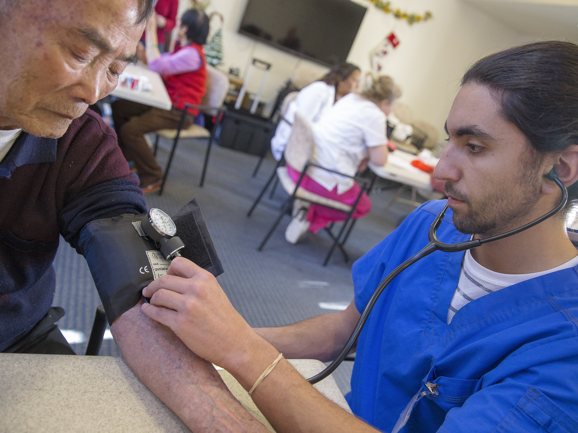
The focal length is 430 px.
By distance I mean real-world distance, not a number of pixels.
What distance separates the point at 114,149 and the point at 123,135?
2134mm

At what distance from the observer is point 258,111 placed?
5.72 meters

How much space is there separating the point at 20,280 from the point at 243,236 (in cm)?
205

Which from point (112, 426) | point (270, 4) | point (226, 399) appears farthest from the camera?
point (270, 4)

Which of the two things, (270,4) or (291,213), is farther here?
(270,4)

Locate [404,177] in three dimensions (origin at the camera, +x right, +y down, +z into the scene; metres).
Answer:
(0.75, -0.25, 2.79)

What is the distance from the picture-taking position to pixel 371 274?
1.04 m

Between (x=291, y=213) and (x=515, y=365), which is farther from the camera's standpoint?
(x=291, y=213)

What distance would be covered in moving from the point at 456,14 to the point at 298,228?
17.4 ft

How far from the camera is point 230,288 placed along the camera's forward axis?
7.31 ft

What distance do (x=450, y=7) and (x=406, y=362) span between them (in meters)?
6.85

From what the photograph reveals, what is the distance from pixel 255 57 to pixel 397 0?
7.24 feet

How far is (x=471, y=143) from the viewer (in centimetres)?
78

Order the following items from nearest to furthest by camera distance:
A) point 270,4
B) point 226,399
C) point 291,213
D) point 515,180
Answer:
point 226,399, point 515,180, point 291,213, point 270,4

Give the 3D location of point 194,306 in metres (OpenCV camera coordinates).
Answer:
(-0.14, 0.13, 0.61)

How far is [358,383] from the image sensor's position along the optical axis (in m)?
0.96

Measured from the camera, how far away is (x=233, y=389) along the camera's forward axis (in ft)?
2.18

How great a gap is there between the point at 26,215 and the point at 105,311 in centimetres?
23

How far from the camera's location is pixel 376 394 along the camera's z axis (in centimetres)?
89

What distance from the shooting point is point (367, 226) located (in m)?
3.97

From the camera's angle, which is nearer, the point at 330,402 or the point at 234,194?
the point at 330,402

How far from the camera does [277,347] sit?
957mm

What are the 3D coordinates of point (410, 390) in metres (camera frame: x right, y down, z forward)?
(0.24, 0.34, 0.84)
